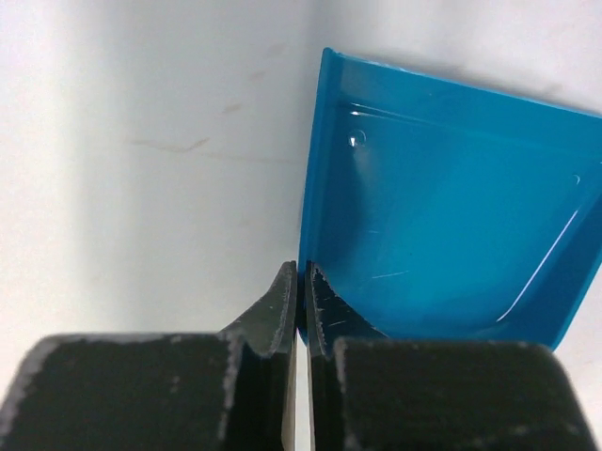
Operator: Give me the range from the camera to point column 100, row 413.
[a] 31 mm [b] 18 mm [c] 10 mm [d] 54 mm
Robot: [a]
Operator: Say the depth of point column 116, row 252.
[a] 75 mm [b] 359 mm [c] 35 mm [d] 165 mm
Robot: [d]
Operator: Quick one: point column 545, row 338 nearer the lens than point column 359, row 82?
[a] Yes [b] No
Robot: [b]
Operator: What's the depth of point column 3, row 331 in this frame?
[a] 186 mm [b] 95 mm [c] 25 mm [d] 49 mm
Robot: [a]
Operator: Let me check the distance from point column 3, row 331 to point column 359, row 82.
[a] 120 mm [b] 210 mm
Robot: [b]
